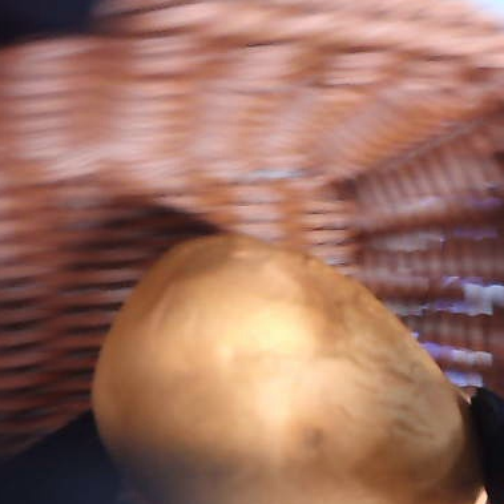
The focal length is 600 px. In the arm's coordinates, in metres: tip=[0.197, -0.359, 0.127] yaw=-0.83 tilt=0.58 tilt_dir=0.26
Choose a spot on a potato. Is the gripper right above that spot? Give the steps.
Potato: pixel (274, 412)
Going straight down, the gripper lands at: (301, 410)
Error right in the picture ≈ -0.013 m
Error up in the picture ≈ 0.001 m
Picture right, in the arm's axes = (cos(yaw), sin(yaw)) = (cos(-0.83), sin(-0.83)) = (0.675, -0.738)
Picture up, in the arm's axes = (-sin(yaw), cos(yaw)) = (0.738, 0.675)
Move = error right × picture right + error up × picture up = -0.013 × (0.675, -0.738) + 0.001 × (0.738, 0.675) = (-0.008, 0.010) m
Goal = tip + move = (0.197, -0.359) + (-0.008, 0.010) = (0.189, -0.349) m
Distance to move = √((-0.008)² + 0.010²) = 0.013 m
Lined up (within 0.02 m)? 0.013 < 0.02, so yes
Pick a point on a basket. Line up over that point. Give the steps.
Basket: pixel (366, 126)
Going straight down, the gripper lands at: (301, 410)
Error right in the picture ≈ 0.032 m
Error up in the picture ≈ 0.084 m
Picture right, in the arm's axes = (cos(yaw), sin(yaw)) = (cos(-0.83), sin(-0.83)) = (0.675, -0.738)
Picture up, in the arm's axes = (-sin(yaw), cos(yaw)) = (0.738, 0.675)
Move = error right × picture right + error up × picture up = 0.032 × (0.675, -0.738) + 0.084 × (0.738, 0.675) = (0.084, 0.033) m
Goal = tip + move = (0.197, -0.359) + (0.084, 0.033) = (0.281, -0.326) m
Distance to move = √(0.084² + 0.033²) = 0.090 m
Lined up already (within 0.02 m)? 0.090 ≥ 0.02, so no
